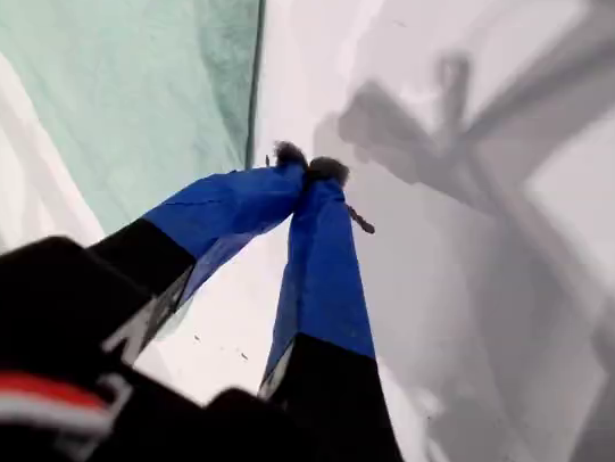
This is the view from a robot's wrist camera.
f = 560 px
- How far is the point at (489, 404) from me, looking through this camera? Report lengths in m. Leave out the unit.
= 0.171
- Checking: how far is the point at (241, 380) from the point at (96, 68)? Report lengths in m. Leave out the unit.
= 0.163
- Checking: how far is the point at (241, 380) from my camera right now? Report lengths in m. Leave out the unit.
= 0.265
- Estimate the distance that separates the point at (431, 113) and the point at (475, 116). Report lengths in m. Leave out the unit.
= 0.014
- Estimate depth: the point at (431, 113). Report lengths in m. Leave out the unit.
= 0.160
